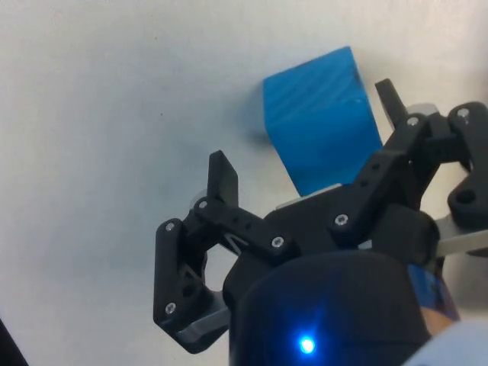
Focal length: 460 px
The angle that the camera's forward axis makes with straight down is 41 degrees.
